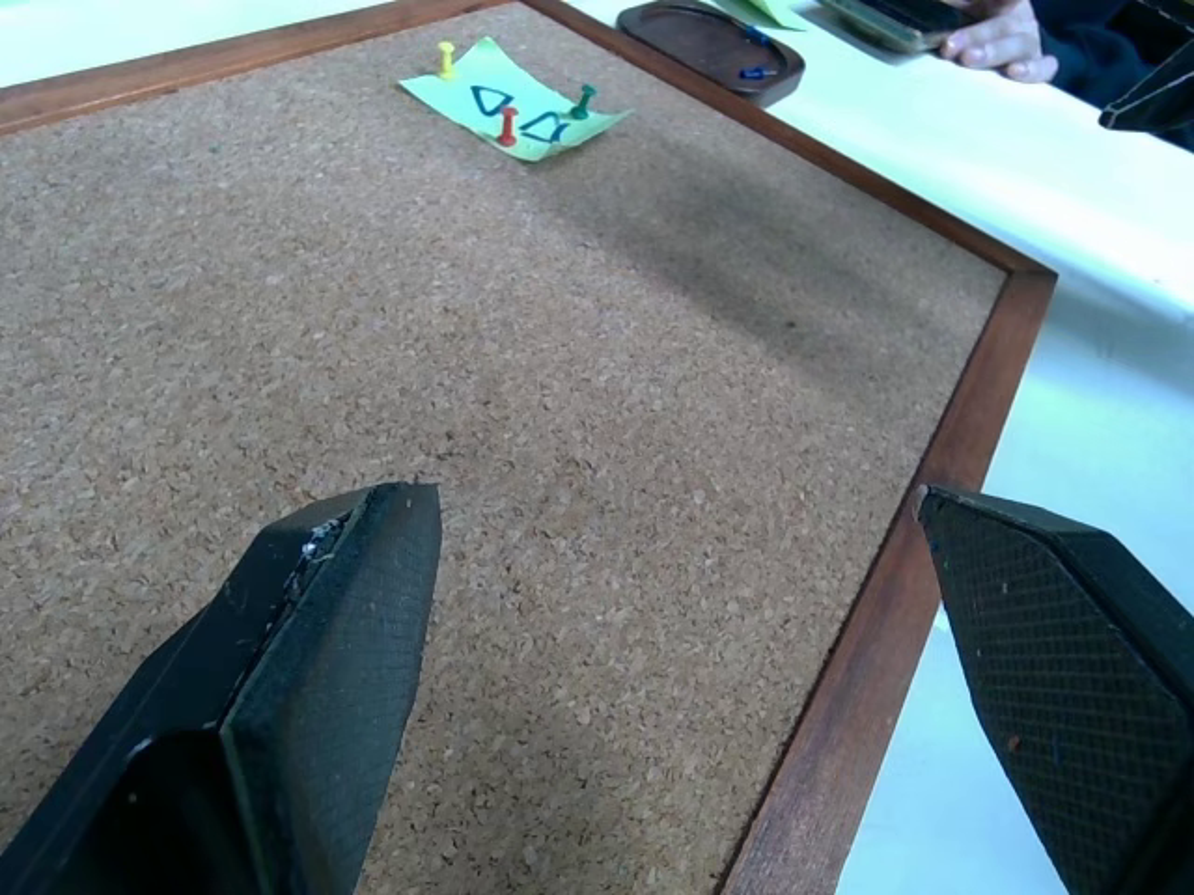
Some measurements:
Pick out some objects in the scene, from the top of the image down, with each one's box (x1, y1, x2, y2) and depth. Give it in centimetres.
brown wooden tray: [618, 0, 806, 106]; 38.9 cm
cork board: [0, 7, 1002, 893]; 21.0 cm
green sticky note: [399, 37, 629, 162]; 29.8 cm

